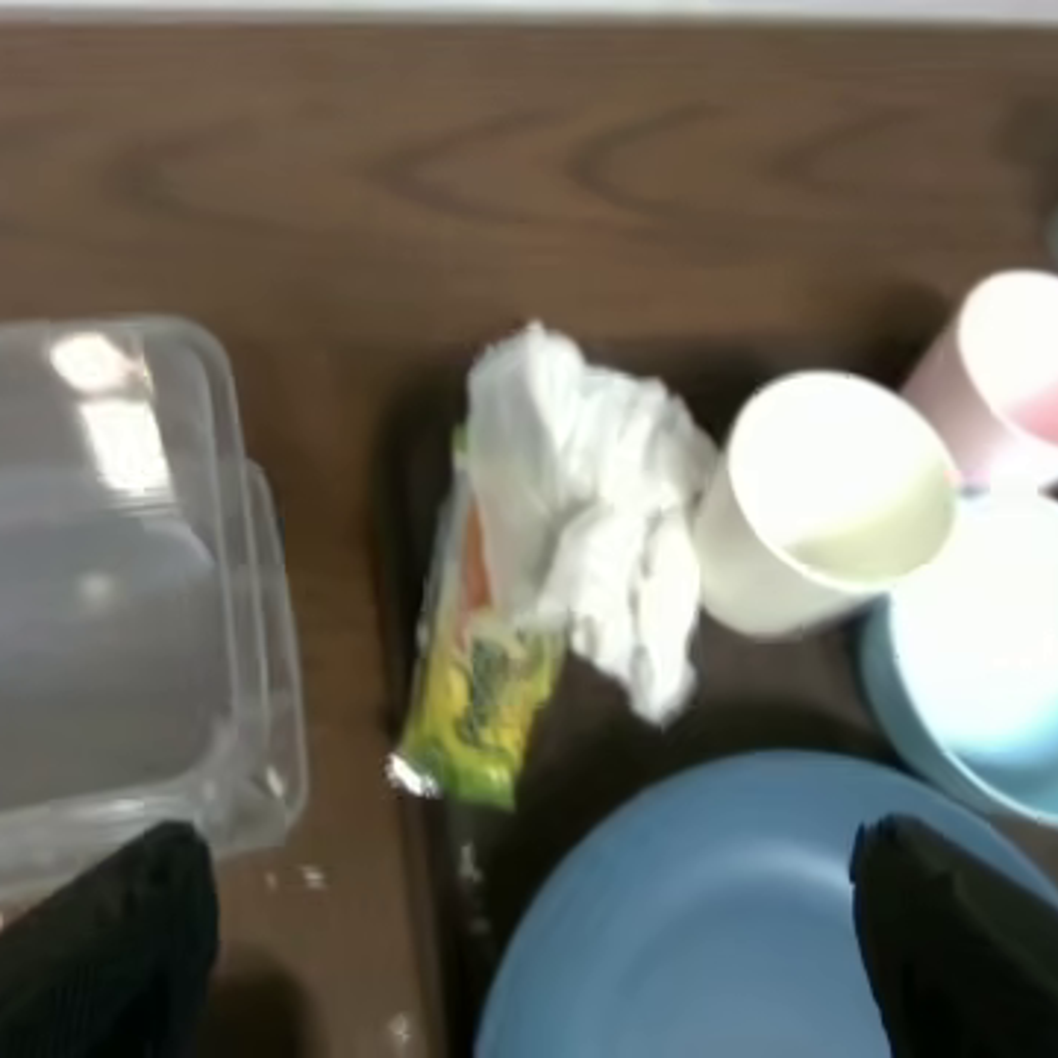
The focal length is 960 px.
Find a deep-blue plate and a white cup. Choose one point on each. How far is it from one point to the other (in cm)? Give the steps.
Deep-blue plate: pixel (686, 944), depth ≈ 31.3 cm
White cup: pixel (830, 501), depth ≈ 33.4 cm
Offset in the image plane ≈ 15.6 cm
Depth offset = 33.4 - 31.3 = 2.1 cm
Total distance = √(offset in the image plane² + depth offset²) = √(15.6² + 2.1²) = 15.7 cm
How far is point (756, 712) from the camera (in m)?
0.35
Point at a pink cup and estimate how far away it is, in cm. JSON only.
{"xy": [1033, 386], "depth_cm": 36.9}
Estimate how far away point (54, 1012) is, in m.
0.07
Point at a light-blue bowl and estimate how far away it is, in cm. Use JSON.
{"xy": [1033, 650], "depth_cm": 37.5}
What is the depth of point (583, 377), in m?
0.37
